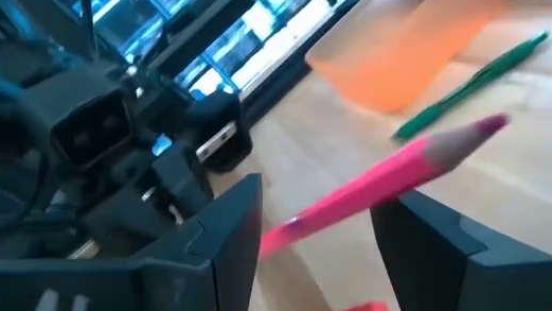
Query: Describe the move, relative to the hand, that would put the fingertips at the orange bin near x=394, y=40. In metres, please. Number only. Count right and down and forward as positive.
Result: (0.085, -0.022, 0.217)
Query: Which one, up or down in the camera frame, makes the tool point straight at the pink pencil near x=432, y=154?
Result: up
Query: Lateral offset direction of the pink pencil near x=432, y=154 relative to the TCP: left or right?
Result: right
Query: i need the depth for the pink pencil near x=432, y=154
In metres, please. Number only.
Result: 0.067
